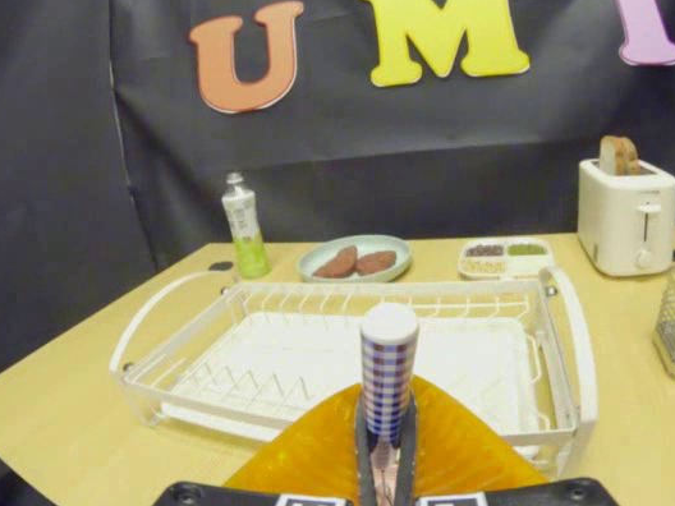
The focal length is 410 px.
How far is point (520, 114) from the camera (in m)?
0.818
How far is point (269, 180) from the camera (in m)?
0.964
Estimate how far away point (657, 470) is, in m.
0.198
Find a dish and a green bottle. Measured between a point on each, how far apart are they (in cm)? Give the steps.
Dish: pixel (371, 244), depth ≈ 82.8 cm
Green bottle: pixel (235, 199), depth ≈ 69.1 cm
Offset across the image ≈ 25.3 cm
Depth offset = 82.8 − 69.1 = 13.7 cm
Total distance = √(offset across the image² + depth offset²) = √(25.3² + 13.7²) = 28.8 cm
